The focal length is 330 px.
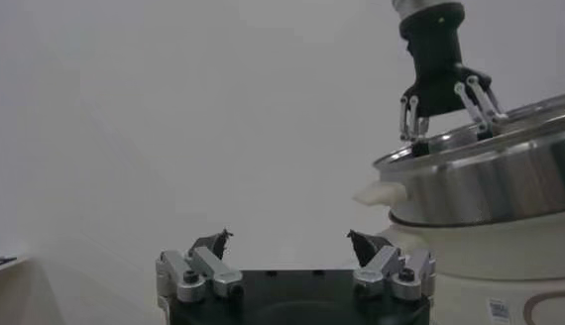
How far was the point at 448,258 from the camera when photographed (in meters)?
0.31

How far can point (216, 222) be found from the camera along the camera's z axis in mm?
680

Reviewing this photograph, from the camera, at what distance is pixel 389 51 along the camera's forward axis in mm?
737

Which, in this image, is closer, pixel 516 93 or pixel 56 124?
pixel 56 124

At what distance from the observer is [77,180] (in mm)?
631

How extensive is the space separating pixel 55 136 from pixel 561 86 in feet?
3.71

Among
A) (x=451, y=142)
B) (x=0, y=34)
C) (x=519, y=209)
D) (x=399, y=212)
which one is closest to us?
(x=519, y=209)

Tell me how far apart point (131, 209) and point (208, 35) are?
0.39 m

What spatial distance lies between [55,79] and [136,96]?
6.14 inches

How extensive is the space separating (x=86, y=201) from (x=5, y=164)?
0.547ft

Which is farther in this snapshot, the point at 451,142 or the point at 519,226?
the point at 451,142

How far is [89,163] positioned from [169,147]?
0.518ft

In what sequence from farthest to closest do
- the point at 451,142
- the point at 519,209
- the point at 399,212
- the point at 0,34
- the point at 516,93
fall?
the point at 516,93 → the point at 0,34 → the point at 451,142 → the point at 399,212 → the point at 519,209

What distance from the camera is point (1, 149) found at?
23.95 inches

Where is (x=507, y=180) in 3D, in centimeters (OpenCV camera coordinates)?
(17.8, 1.5, 26.2)

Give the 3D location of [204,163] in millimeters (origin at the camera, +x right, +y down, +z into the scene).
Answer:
(-162, 3, 671)

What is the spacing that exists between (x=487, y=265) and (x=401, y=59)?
0.57 meters

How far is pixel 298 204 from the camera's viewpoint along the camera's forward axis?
2.328 ft

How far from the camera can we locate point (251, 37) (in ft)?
2.23

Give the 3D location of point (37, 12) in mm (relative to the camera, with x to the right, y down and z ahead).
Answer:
(-472, -288, 606)

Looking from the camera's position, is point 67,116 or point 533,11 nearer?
point 67,116

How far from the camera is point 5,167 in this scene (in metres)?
0.61

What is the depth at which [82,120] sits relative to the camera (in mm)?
629
